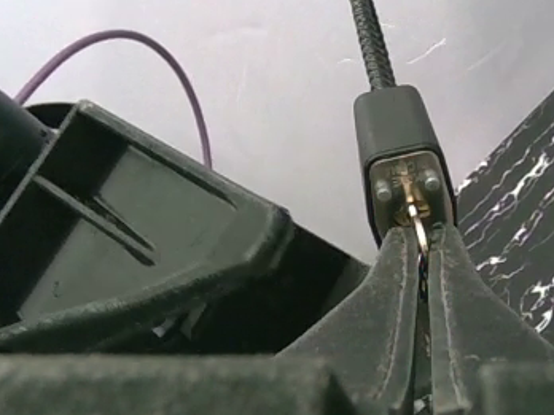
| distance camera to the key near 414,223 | 0.143 metres. |
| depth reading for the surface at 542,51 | 0.840 metres. |
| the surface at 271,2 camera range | 0.782 metres. |
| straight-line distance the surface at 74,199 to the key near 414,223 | 0.097 metres. |
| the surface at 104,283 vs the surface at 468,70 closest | The surface at 104,283. |
